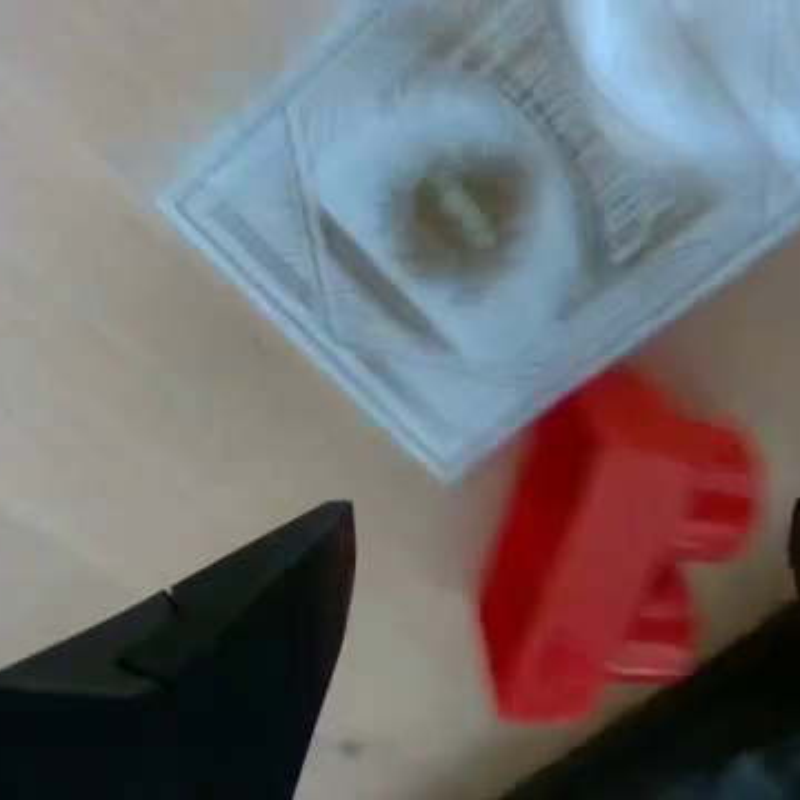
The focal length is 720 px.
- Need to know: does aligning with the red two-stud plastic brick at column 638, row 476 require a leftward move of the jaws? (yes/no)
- No.
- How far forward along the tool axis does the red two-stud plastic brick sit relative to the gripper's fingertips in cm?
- 2.2 cm.
